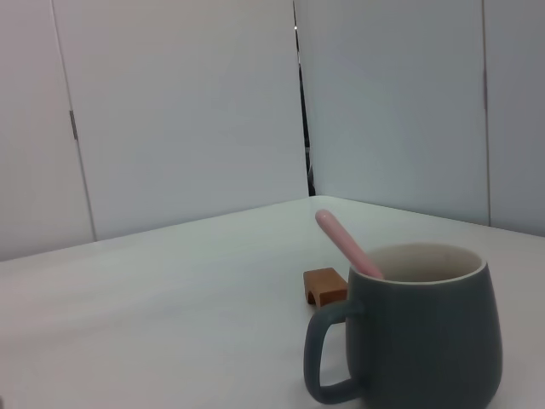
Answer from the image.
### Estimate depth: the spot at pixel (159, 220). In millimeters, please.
905 mm.

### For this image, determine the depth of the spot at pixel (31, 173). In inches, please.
31.7 in.

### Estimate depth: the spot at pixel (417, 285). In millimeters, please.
276 mm.

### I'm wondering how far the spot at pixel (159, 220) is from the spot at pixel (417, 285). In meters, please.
0.690 m.

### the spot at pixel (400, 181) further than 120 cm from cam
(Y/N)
N.

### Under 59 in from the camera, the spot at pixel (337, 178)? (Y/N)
Y.

